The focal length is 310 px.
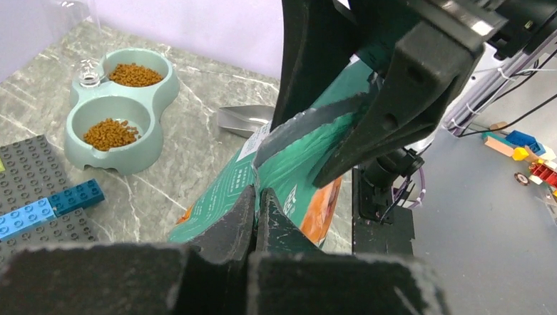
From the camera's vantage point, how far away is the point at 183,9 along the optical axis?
0.728m

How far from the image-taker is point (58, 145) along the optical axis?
0.518m

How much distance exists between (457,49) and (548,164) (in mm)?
907

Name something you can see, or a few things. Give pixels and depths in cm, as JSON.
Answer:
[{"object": "pale blue-grey double bowl", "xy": [150, 152], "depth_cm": 52.8}]

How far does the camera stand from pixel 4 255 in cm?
38.2

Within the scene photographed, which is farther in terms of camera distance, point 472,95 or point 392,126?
point 472,95

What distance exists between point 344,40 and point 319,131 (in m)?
0.059

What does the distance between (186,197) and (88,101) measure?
239 mm

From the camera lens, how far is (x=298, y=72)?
171 millimetres

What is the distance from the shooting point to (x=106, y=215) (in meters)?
0.465

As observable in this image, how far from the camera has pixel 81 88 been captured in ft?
1.767

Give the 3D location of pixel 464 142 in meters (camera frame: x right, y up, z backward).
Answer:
(0.495, 0.039, -0.819)

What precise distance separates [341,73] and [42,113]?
58.5cm

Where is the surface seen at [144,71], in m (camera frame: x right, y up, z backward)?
(-0.282, 0.181, -0.642)

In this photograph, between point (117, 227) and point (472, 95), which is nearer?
point (117, 227)

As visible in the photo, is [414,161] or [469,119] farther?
[469,119]

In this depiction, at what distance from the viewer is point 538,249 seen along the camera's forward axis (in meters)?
0.651

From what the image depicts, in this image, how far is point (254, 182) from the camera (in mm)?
141
